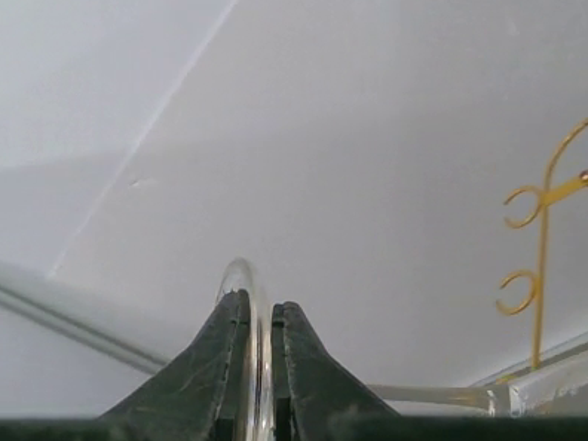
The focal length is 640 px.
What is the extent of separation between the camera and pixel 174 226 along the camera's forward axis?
81.3 centimetres

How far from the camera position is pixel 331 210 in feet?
2.445

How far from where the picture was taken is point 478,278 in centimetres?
78.5

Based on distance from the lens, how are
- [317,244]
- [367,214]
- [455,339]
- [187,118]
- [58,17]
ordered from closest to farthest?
[58,17], [187,118], [367,214], [317,244], [455,339]

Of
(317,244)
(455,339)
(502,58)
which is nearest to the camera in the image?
(502,58)

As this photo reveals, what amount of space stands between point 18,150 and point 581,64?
2.024 feet

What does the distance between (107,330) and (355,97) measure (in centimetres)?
61.0

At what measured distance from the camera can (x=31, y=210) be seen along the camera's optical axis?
33.07 inches

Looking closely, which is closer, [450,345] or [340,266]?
[340,266]

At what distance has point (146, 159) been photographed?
0.739 m

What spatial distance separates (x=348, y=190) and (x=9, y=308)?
58.7cm

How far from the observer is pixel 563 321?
32.06 inches

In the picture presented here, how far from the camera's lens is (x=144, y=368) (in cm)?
104.4

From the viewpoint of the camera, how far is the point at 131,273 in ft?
2.960

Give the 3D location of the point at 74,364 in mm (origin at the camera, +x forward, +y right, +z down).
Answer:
(993, -345, 227)

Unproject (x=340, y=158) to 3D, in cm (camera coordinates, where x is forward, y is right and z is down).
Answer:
(69.0, 4.9, -6.6)

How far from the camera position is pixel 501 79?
0.593 metres

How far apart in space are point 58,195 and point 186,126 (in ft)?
0.748

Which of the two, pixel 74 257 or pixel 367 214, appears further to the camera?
pixel 74 257

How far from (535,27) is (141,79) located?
377 millimetres

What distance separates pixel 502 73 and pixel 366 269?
31.0 centimetres

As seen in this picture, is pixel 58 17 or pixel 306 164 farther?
pixel 306 164

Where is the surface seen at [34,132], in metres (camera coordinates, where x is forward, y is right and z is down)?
(0.739, -0.302, -0.102)
